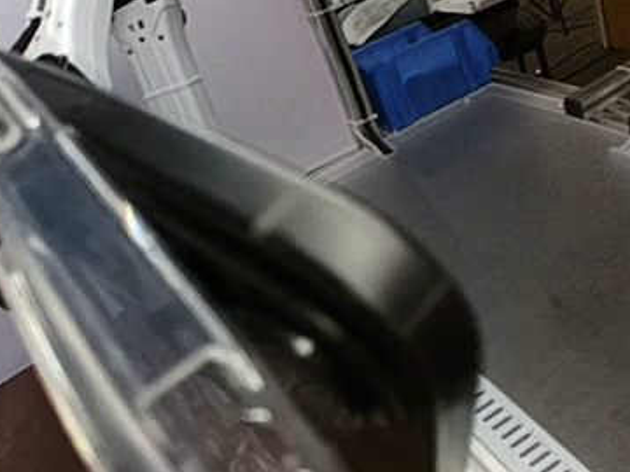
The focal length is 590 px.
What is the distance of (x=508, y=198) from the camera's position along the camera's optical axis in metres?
0.64

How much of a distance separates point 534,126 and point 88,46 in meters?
0.59

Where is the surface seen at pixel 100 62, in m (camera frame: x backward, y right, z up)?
(-0.360, -0.139, 0.117)

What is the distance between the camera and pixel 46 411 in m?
0.62

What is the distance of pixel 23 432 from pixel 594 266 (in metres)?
0.63

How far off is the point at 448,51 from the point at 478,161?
0.769ft

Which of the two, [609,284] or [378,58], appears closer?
[609,284]

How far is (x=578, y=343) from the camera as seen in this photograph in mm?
434

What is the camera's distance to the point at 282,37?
76.7cm

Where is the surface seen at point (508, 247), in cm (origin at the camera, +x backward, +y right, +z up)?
(-56.6, 19.2, -0.9)

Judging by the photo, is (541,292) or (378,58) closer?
(541,292)

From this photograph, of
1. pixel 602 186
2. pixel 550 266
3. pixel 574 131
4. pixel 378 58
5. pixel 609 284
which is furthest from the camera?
pixel 378 58

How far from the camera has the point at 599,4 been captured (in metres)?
2.63

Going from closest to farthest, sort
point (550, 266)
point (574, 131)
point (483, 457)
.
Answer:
point (483, 457) < point (550, 266) < point (574, 131)

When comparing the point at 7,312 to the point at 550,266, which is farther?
the point at 7,312

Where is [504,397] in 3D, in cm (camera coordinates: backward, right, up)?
(-42.0, 14.5, -12.1)

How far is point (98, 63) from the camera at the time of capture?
35.8cm

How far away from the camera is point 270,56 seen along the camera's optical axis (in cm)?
77.1

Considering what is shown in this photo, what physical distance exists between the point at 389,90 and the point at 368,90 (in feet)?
0.10

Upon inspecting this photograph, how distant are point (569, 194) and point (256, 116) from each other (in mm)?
422

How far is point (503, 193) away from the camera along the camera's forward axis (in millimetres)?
648

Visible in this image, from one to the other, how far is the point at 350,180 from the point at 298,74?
0.541 feet

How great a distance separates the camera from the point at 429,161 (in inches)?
30.24
